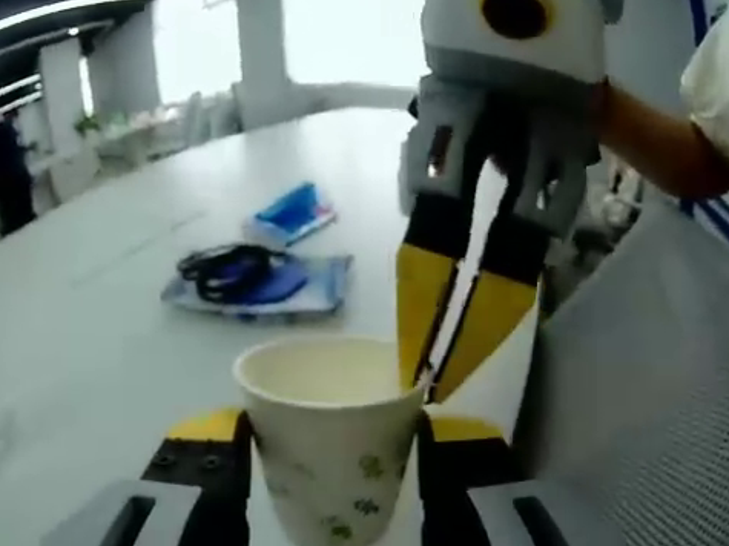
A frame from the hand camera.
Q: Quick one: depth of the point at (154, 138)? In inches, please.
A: About 100 in.
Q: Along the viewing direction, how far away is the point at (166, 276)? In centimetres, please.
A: The point at (166, 276) sits about 37 cm away.
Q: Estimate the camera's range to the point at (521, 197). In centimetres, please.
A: I'd estimate 10 cm.
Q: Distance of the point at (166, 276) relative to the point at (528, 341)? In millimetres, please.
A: Close to 439 mm.
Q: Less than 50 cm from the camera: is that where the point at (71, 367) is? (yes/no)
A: yes
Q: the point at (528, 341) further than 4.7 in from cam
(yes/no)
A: yes
